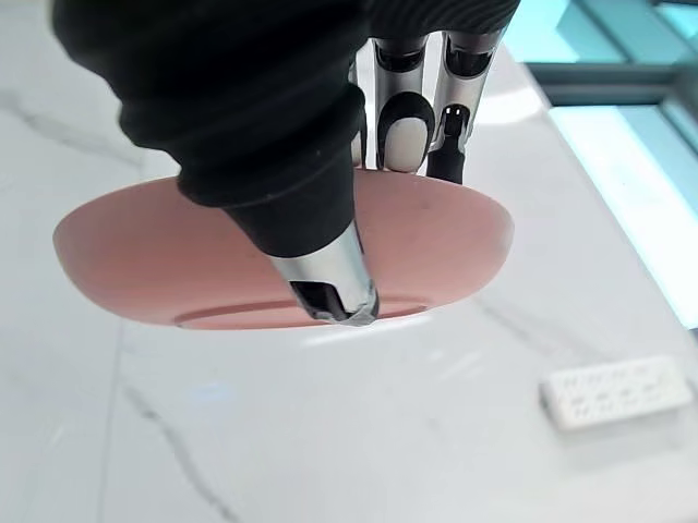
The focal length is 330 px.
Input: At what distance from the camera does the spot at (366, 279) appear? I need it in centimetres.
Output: Estimated at 9.7 cm.
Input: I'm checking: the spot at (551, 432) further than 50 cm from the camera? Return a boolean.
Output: false
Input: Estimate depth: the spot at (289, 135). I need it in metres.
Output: Estimated at 0.049 m.
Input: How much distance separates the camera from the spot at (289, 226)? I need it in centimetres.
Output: Depth: 6.2 cm.
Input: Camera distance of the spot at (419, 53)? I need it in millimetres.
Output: Maybe 128 mm.
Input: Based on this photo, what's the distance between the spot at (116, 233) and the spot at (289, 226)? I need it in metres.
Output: Straight line: 0.081 m.
